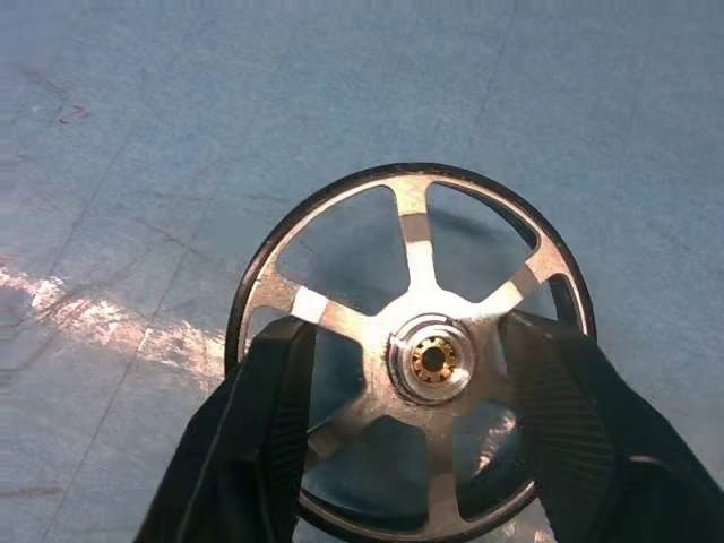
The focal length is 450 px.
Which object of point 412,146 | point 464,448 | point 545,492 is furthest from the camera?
point 412,146

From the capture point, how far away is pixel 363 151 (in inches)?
5.77

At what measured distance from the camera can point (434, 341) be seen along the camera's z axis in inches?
3.72

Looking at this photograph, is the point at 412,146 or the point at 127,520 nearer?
the point at 127,520

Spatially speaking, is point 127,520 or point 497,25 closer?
point 127,520

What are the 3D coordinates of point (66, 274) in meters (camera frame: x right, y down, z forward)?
(-0.091, 0.000, 0.138)

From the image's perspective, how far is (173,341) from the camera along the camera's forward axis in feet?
0.434

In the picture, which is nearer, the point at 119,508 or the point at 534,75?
the point at 119,508

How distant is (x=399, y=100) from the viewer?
15.1 cm

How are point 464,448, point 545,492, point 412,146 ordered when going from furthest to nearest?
point 412,146
point 464,448
point 545,492

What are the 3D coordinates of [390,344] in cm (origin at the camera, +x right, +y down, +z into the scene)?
(0.7, 1.5, 9.5)

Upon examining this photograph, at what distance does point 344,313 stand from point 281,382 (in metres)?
0.026

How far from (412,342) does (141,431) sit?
0.087 meters

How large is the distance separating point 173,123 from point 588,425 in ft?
0.487

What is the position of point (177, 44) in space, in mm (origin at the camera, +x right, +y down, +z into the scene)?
(-65, -83, 159)

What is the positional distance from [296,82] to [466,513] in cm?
13.9

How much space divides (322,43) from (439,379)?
0.125 m

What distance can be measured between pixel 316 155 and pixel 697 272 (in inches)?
4.85

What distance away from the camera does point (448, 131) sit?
14.8cm

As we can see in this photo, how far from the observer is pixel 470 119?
149 mm

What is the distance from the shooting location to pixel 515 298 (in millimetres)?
98

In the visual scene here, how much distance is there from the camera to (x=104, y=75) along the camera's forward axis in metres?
0.158

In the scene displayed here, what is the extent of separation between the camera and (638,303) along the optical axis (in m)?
0.132
